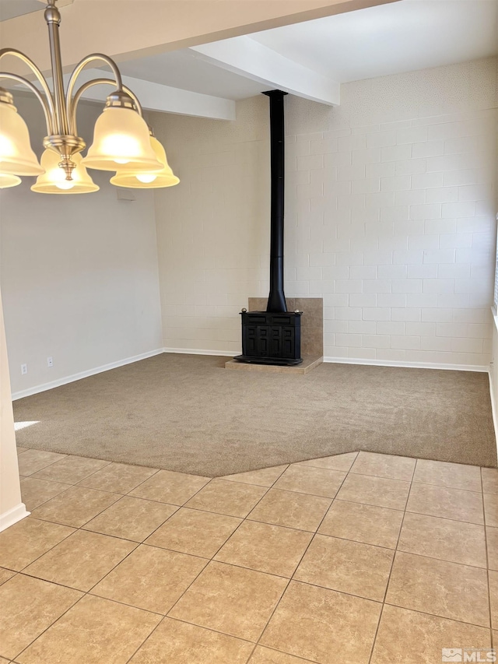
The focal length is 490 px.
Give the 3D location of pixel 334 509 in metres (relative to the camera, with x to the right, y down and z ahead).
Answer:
(0.46, 0.94, 2.61)

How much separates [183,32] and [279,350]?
3.81 metres

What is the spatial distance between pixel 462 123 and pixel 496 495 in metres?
4.08

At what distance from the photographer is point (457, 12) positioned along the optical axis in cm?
382

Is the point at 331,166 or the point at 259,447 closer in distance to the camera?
the point at 259,447

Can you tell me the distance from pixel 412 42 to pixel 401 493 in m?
3.95

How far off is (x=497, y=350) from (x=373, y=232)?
2.20 metres

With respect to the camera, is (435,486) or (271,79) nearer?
(435,486)

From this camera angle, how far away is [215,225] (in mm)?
6629

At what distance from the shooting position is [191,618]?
1842 millimetres

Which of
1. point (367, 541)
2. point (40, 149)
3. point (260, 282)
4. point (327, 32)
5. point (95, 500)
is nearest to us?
point (367, 541)

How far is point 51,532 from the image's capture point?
2.48m

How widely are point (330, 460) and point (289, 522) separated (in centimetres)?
82

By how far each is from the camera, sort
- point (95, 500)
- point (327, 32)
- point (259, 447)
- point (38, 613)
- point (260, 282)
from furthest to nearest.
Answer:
point (260, 282) > point (327, 32) > point (259, 447) > point (95, 500) > point (38, 613)

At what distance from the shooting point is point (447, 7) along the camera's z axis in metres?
3.73

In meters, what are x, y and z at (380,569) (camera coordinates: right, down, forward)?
(0.57, 1.02, 2.10)

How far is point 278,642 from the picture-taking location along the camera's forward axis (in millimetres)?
1714

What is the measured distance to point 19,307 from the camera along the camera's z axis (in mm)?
4965

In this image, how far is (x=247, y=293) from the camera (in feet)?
21.5

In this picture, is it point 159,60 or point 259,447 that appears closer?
point 259,447

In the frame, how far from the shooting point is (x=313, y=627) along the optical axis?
5.83 feet

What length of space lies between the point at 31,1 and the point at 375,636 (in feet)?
12.0

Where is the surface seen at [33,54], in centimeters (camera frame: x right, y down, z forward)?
(-134, -172, 304)
